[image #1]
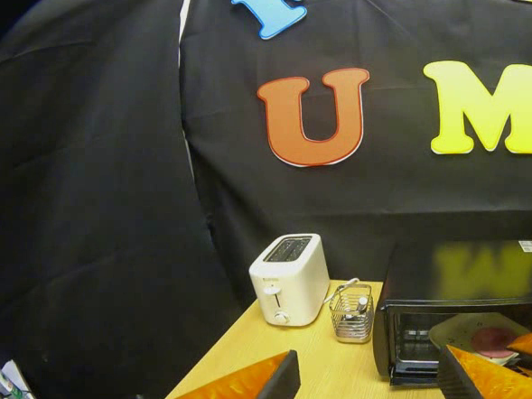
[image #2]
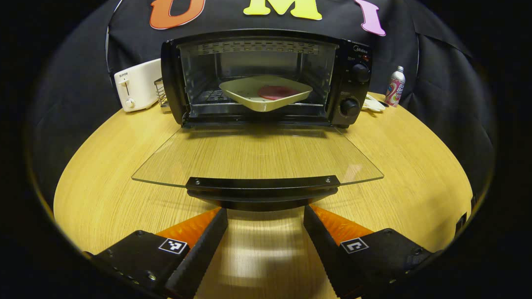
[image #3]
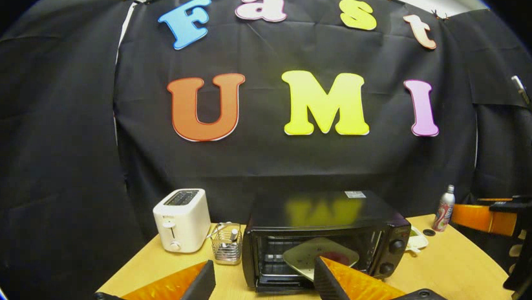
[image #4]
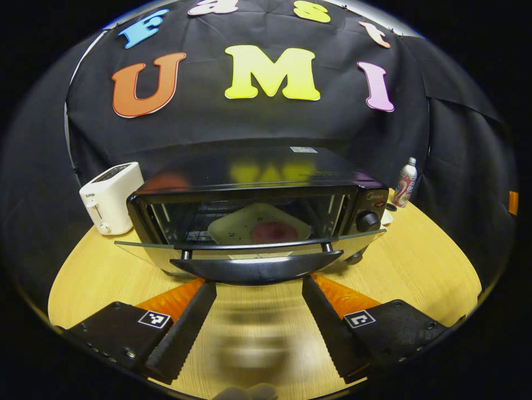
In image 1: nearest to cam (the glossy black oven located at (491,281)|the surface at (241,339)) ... The glossy black oven located at (491,281)
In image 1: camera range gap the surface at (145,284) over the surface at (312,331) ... 21 centimeters
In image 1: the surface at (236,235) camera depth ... 88 centimeters
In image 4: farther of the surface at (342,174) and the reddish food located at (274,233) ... The reddish food located at (274,233)
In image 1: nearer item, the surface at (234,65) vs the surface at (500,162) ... The surface at (500,162)
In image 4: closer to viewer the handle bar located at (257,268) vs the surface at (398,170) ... The handle bar located at (257,268)
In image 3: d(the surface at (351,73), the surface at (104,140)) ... 100 centimeters
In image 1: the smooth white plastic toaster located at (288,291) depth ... 51 centimeters
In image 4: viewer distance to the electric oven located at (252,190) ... 16 centimeters
